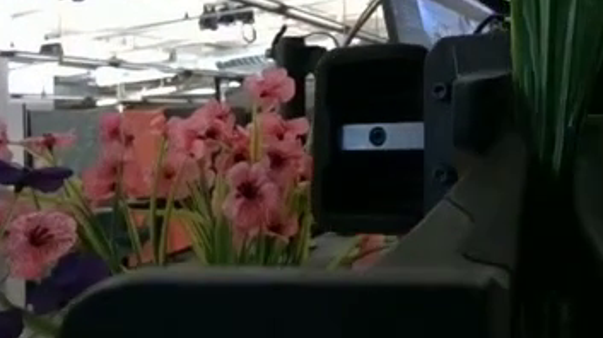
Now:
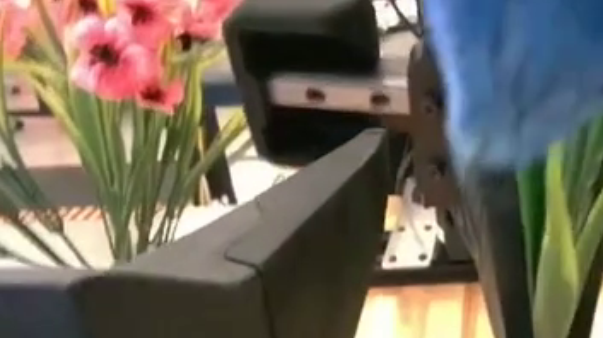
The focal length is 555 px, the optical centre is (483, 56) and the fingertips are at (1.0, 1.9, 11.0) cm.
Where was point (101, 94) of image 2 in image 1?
[240, 222]
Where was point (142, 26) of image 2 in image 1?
[276, 170]
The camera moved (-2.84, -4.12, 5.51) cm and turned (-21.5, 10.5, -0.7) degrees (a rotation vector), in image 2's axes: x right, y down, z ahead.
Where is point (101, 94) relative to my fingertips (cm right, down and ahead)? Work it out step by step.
In image 1: (240, 222)
Lens distortion: small
With the camera's turn undone = (240, 222) rotated by (21.5, -10.5, 0.7) degrees = (118, 10)
Parallax in y = 10 - 94 = -84 px
Pixels from centre = 10 - 56 = -46 px
Depth = (focal length * move down - pixels from centre * move ahead) / parallax = (555 * (-4.12) - (-46) * 5.51) / (-84) = (-2286.6 - (-253.46)) / (-84) = -2033.14 / (-84) = 24.2 cm
Right of the camera ~ -16.8 cm
Down from the camera ~ 1.7 cm
Offset = (right, down, depth) - fingertips = (-16.8, 1.7, 24.2) - (1.0, 1.9, 11.0) = (-17.8, -0.2, 13.2) cm
If I closed now, would that point be between the fingertips? no
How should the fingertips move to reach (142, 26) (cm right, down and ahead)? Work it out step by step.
In image 1: (276, 170)
Lens distortion: small
With the camera's turn undone = (276, 170) rotated by (21.5, -10.5, 0.7) degrees = (151, -44)
Parallax in y = -44 - 26 = -70 px
Pixels from centre = -44 - 56 = -100 px
Depth = (focal length * move down - pixels from centre * move ahead) / parallax = (555 * (-4.12) - (-100) * 5.51) / (-70) = (-2286.6 - (-551)) / (-70) = -1735.6 / (-70) = 24.8 cm
Right of the camera = (x - centre x) * depth / focal length = (142 - 483) * 24.8 / 555 = -15.2 cm
Down from the camera = (y - centre y) * depth / focal length = (26 - 56) * 24.8 / 555 = -1.3 cm
Offset = (right, down, depth) - fingertips = (-15.2, -1.3, 24.8) - (1.0, 1.9, 11.0) = (-16.2, -3.2, 13.8) cm
If I closed now, would that point be between the fingertips? no
